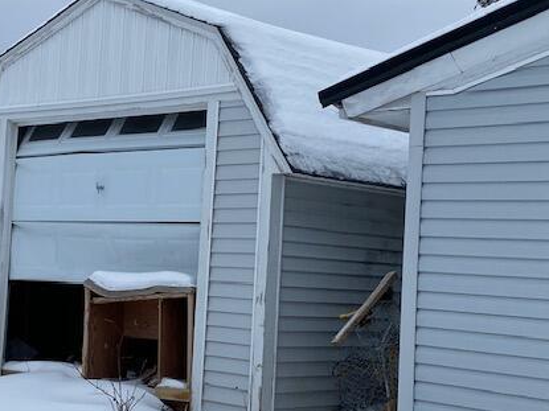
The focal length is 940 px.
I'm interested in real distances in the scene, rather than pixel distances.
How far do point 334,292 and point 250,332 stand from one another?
960 millimetres

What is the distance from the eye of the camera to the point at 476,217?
19.8ft

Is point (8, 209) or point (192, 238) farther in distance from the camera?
point (8, 209)

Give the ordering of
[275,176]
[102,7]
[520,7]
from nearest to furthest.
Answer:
[520,7], [275,176], [102,7]

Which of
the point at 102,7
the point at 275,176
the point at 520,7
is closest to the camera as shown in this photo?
the point at 520,7

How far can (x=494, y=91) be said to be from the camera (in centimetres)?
605

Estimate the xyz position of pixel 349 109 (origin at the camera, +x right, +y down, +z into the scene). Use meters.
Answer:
(0.54, -0.69, 6.80)

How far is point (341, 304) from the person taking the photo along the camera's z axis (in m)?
8.36

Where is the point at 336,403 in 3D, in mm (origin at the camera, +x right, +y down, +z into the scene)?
(547, 1746, 8260)

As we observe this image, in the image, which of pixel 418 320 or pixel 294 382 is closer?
pixel 418 320

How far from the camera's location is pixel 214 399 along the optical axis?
311 inches

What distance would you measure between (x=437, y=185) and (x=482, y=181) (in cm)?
33

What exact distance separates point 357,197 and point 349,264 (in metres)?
0.63

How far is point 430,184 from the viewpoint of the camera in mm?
6274

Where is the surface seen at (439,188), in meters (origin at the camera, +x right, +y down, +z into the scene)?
(1.08, -0.11, 6.24)

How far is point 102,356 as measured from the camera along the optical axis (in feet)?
29.6

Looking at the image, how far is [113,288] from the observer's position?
8.68 metres

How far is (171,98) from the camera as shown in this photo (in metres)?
8.53

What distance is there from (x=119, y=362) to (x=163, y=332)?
0.90 meters

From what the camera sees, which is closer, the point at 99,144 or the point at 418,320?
the point at 418,320

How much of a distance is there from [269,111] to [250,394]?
7.68 feet

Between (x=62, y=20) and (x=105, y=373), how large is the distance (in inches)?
141

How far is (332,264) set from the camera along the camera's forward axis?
327 inches
